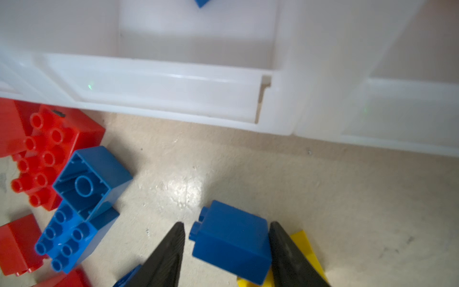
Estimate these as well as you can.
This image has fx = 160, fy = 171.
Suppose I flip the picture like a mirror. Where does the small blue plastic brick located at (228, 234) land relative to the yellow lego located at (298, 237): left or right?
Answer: Right
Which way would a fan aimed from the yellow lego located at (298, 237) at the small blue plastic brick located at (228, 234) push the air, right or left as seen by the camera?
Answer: Left
